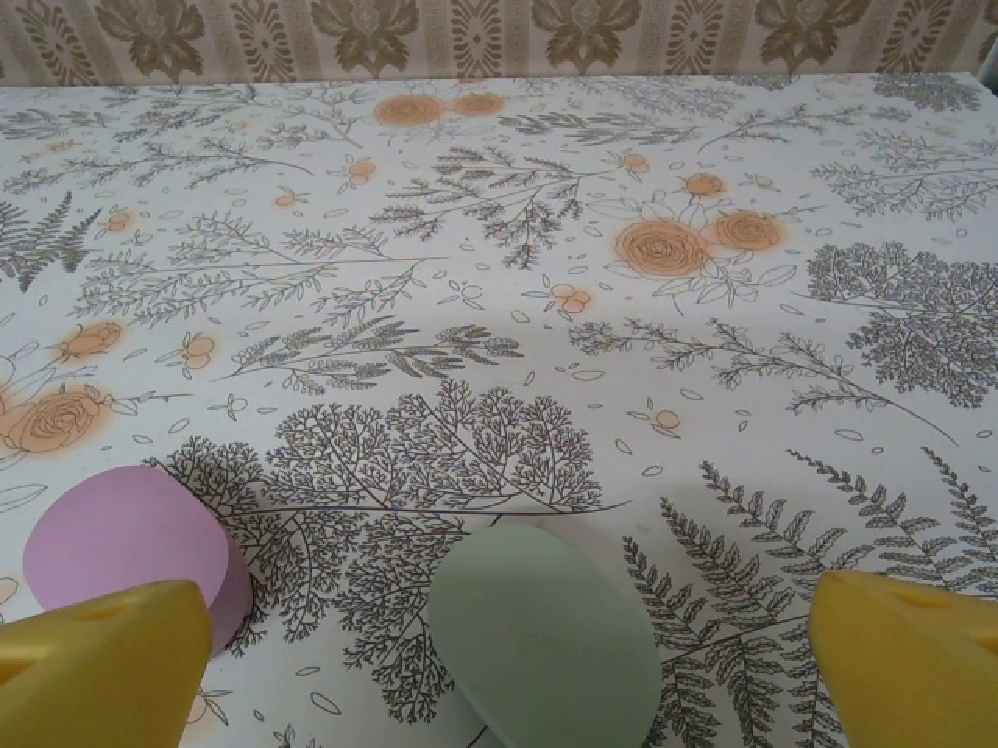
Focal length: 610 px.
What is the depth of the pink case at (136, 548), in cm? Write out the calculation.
Real size ~ 5.7 cm
Edges: (37, 522), (250, 578)
Apparent size = sqrt((250 - 37)**2 + (578 - 522)**2) = 220 px
Distance from the camera = focal length * real size / apparent size = 610 * 5.7 / 220 = 15.8 cm
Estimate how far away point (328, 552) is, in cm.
17.7
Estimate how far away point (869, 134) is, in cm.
32.4
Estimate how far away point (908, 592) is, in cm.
8.0
